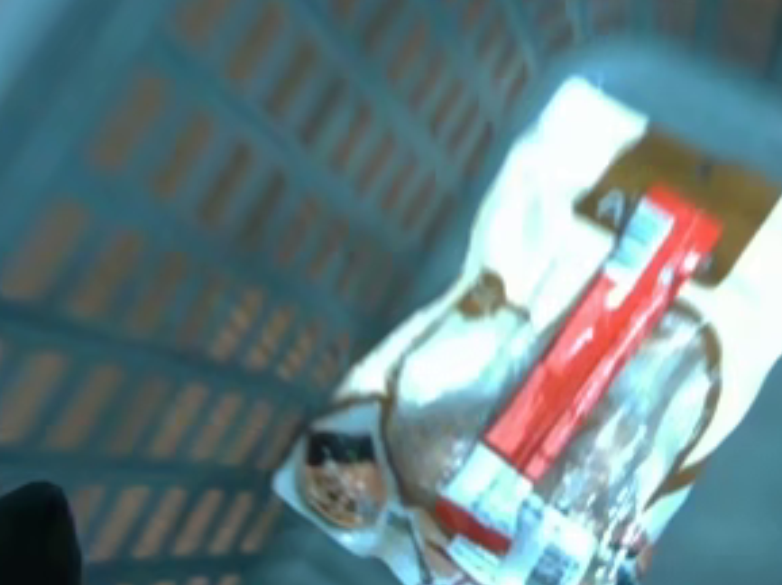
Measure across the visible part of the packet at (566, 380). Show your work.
Actual size ≈ 12.7 cm
Opposite edges: (442, 298), (699, 469)
Size in the image = √((699 − 442)² + (469 − 298)²) = 309 px
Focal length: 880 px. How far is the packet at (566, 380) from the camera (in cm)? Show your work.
Depth = focal length × actual size / size in the image = 880 × 12.7 / 309 = 36.2 cm
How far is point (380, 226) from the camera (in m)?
0.342
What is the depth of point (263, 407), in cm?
32.6
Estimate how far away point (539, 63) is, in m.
0.395
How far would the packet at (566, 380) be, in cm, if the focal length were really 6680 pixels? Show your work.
Depth = focal length × actual size / size in the image = 6680 × 12.7 / 309 = 274.6 cm
